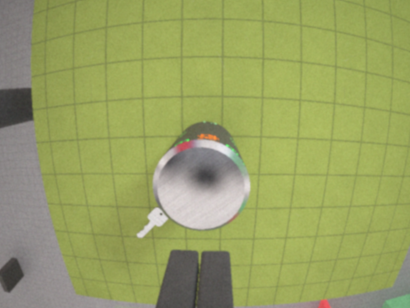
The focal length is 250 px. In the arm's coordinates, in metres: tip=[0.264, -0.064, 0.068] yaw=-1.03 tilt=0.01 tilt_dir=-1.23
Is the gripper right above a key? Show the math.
Key: at (153, 220)
Going straight down, the gripper lands at: (203, 210)
Error right in the picture ≈ -0.067 m
Error up in the picture ≈ -0.073 m
Picture right, in the arm's axes = (cos(yaw), sin(yaw)) = (cos(-1.03), sin(-1.03)) = (0.515, -0.857)
Picture up, in the arm's axes = (-sin(yaw), cos(yaw)) = (0.857, 0.515)
Move = error right × picture right + error up × picture up = -0.067 × (0.515, -0.857) + (-0.073) × (0.857, 0.515) = (-0.097, 0.020) m
Target = tip + move = (0.264, -0.064) + (-0.097, 0.020) = (0.167, -0.044) m
Length of the move = √((-0.097)² + 0.020²) = 0.099 m
Lined up (within 0.02 m)? 0.099 ≥ 0.02, so no
